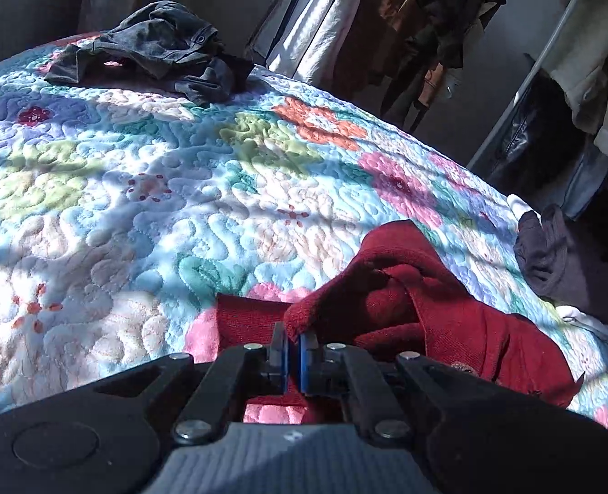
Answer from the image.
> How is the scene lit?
Bright sunlight falls in patches across the scene, leaving the background in dark shadow.
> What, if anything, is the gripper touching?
It seems to be touching the red garment
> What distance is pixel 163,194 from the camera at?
~0.302 m
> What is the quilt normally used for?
Covering a bed for warmth
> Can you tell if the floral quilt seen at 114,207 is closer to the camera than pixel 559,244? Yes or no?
yes
